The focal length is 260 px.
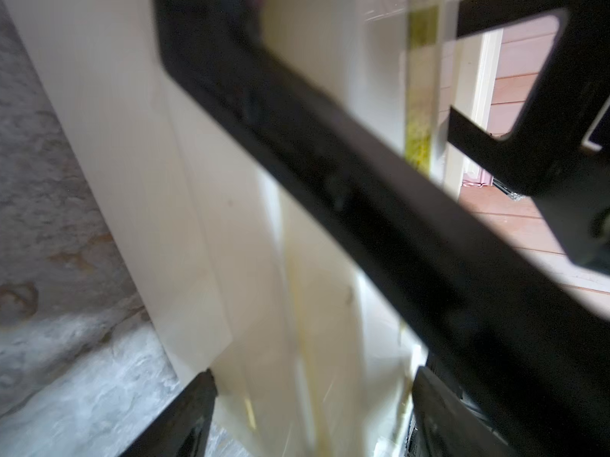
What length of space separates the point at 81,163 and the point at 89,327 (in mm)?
55

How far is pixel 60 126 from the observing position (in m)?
0.083

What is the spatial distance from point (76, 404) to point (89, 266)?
0.048 metres

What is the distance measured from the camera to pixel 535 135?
0.278ft

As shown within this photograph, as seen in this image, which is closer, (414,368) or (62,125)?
(62,125)

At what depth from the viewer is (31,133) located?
0.078 meters

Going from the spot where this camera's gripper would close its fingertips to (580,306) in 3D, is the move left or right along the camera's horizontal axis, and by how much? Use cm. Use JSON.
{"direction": "right", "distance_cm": 3.5}

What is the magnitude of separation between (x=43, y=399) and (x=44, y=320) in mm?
26

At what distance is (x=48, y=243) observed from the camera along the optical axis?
84mm

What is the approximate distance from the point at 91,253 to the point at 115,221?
0.014m

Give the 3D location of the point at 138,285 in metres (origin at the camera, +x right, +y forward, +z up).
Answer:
(-0.066, 0.105, -0.022)

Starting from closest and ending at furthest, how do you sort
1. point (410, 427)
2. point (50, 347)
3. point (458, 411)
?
point (458, 411)
point (50, 347)
point (410, 427)

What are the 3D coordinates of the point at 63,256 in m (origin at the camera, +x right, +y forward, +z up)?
(-0.080, 0.087, -0.009)

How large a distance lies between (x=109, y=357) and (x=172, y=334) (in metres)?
0.023

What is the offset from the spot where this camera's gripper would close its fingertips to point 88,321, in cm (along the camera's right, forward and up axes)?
(-8.1, 0.0, 2.1)

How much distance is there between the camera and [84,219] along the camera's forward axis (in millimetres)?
90

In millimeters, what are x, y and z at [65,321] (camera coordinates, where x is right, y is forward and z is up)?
(-82, 89, -30)

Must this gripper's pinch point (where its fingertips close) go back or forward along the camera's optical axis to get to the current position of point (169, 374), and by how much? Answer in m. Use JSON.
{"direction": "forward", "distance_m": 0.029}

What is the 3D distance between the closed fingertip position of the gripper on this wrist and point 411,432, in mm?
57

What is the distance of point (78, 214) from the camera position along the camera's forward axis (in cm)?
8.9

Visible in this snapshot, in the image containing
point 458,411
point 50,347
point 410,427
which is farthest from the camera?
point 410,427

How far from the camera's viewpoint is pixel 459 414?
0.217 ft

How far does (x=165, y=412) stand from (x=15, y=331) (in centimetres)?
5.3

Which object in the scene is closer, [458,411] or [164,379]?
[458,411]

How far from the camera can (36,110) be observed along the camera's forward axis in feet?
0.258

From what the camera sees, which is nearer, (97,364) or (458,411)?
(458,411)

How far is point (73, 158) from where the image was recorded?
8.6 centimetres
